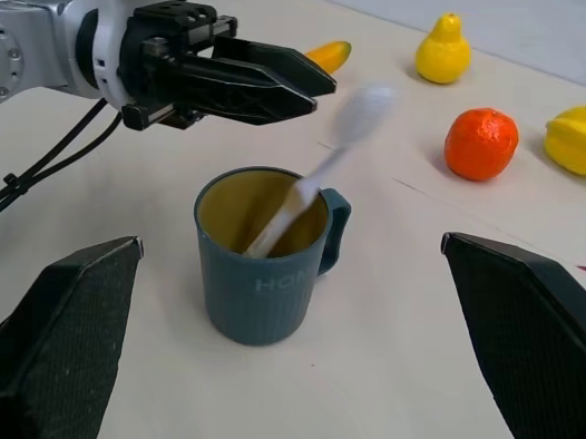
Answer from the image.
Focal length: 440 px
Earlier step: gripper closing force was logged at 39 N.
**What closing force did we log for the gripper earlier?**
39 N

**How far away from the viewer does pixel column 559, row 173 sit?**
47.6 cm

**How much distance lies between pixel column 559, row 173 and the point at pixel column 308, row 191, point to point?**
34.9 cm

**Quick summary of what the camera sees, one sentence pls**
A dark blue-green mug with a white utensil in it stands on a pale table, with a robot gripper at upper left and fruit-shaped items behind.

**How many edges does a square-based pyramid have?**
8 edges

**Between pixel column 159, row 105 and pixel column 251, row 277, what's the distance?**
10.8 cm

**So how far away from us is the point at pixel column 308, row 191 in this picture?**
26.6 cm

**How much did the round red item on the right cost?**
Can't tell its price from a photo.

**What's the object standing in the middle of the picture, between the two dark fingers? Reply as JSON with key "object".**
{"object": "mug"}

